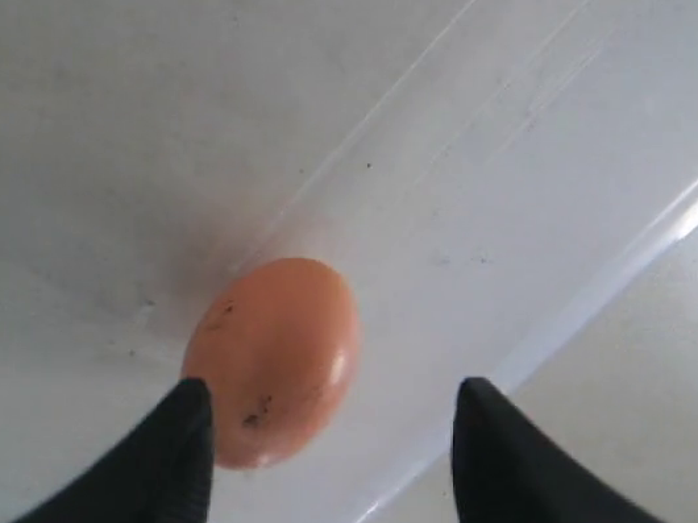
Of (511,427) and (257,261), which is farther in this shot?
(257,261)

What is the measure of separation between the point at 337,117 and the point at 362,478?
5.65 inches

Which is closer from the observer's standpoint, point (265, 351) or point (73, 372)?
point (265, 351)

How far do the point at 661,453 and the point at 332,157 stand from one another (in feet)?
0.759

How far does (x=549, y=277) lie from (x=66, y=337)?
154 mm

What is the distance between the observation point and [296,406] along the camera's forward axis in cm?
15.8

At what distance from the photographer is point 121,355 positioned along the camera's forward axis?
0.184 metres

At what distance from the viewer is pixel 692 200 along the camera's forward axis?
0.746 feet

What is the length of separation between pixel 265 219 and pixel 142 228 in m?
0.032

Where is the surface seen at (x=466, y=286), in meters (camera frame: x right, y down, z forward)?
(0.039, 0.008, 0.214)

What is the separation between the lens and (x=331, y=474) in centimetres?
24.1

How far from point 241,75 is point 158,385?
0.095m

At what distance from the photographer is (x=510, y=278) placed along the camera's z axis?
0.718 feet

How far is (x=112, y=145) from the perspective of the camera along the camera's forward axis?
0.505ft

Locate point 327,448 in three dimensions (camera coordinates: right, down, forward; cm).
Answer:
(-0.8, 6.7, 23.3)

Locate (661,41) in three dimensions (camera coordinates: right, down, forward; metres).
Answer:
(0.090, -0.064, 0.189)

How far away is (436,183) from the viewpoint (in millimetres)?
190

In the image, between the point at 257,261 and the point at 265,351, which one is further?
the point at 257,261

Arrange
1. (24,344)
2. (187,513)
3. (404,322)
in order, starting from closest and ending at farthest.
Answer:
(187,513) → (24,344) → (404,322)

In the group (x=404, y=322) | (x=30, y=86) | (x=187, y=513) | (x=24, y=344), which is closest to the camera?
(x=187, y=513)

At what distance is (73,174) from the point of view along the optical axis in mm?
154

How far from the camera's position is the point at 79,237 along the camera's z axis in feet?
0.535

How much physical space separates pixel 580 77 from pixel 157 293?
5.27 inches
